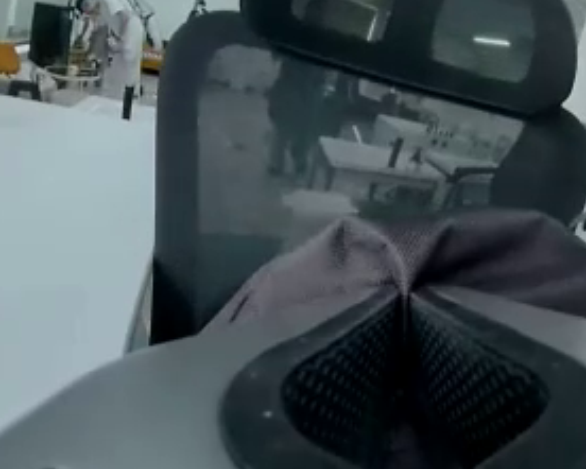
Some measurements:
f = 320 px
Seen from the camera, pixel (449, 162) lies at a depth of 13.7 in.
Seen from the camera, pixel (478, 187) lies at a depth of 13.6 in.
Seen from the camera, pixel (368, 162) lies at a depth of 14.6 in.
